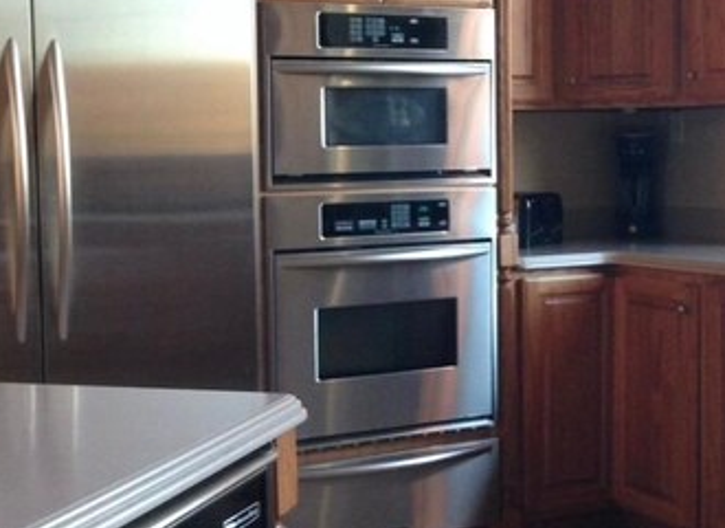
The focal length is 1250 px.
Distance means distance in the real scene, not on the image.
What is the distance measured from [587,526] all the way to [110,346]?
1623mm

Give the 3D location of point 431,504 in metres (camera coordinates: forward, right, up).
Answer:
(3.55, 0.19, -0.67)

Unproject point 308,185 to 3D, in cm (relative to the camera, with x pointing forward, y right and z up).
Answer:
(333, -14, 21)

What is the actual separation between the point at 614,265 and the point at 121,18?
1.60 metres

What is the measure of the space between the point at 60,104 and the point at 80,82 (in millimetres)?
83

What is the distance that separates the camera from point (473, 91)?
3536 mm

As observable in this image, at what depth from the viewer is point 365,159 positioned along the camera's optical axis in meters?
3.39

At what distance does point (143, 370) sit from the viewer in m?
3.14

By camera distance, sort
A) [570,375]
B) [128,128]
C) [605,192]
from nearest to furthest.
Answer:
1. [128,128]
2. [570,375]
3. [605,192]

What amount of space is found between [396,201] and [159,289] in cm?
71

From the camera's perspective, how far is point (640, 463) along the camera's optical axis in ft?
12.1

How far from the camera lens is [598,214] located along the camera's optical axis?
438cm

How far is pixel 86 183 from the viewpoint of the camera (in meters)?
3.02

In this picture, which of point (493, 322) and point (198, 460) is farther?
point (493, 322)

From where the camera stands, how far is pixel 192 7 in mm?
3132

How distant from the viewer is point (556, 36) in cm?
396

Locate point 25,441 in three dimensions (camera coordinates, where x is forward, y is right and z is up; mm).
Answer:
(1488, -398, -208)

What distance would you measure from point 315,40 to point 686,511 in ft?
5.43

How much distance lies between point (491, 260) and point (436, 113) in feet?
1.47

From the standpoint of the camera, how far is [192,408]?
1.67 metres

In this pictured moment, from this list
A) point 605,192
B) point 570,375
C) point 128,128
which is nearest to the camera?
point 128,128

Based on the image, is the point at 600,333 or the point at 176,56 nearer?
the point at 176,56
